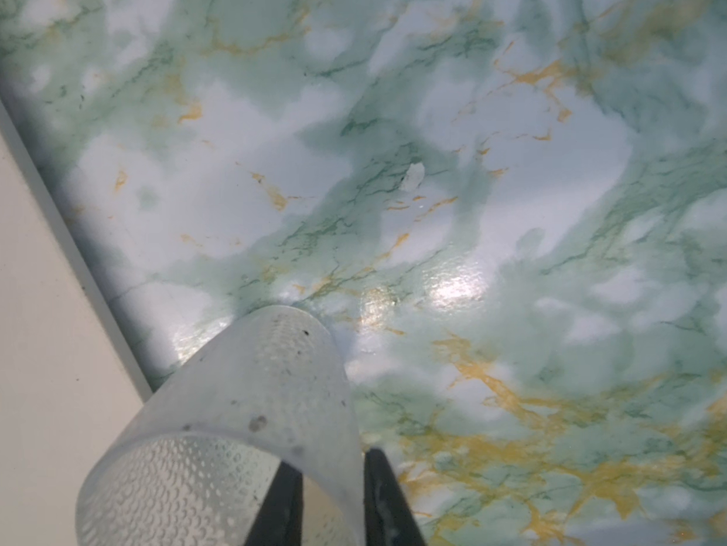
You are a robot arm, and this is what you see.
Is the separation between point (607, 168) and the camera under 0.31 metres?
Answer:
yes
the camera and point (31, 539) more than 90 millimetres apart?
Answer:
yes
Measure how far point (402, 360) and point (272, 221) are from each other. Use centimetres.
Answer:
7.7 centimetres
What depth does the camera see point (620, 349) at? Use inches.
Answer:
6.6 inches
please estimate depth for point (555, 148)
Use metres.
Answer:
0.140 metres
